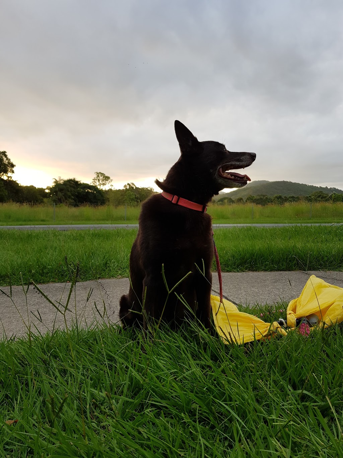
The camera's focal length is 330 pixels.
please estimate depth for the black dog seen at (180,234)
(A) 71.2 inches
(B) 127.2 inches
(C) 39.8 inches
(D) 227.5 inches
(C)
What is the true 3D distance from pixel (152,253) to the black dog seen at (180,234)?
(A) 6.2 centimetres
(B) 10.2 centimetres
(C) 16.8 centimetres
(B)
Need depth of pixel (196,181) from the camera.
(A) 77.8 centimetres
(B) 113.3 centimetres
(B)
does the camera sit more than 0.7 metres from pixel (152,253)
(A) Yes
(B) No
(A)
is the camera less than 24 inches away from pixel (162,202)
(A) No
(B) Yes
(A)
